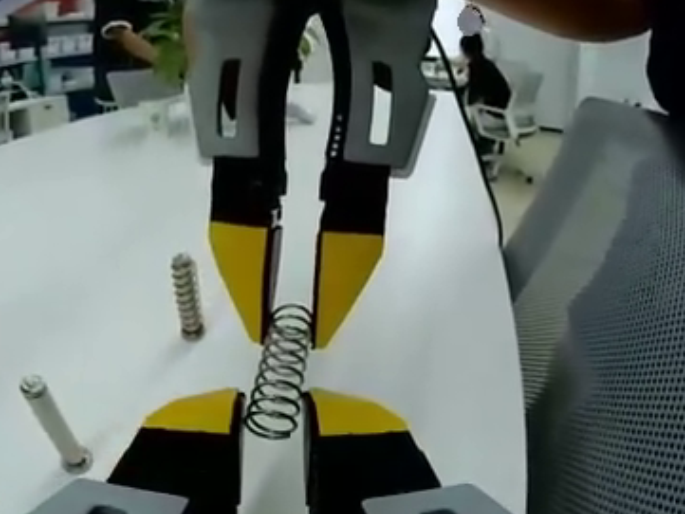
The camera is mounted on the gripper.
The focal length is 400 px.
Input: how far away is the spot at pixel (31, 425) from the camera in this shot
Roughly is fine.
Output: 6 inches
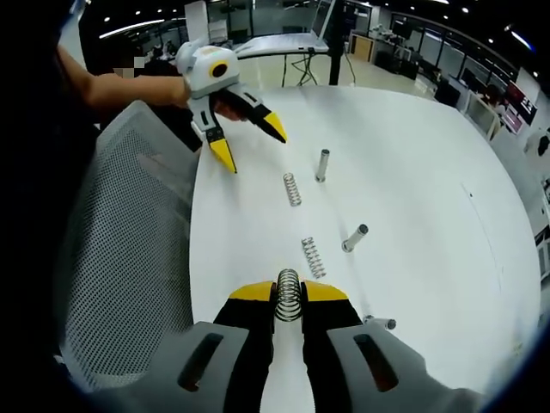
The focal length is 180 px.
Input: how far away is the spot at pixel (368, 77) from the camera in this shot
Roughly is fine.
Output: 99 inches
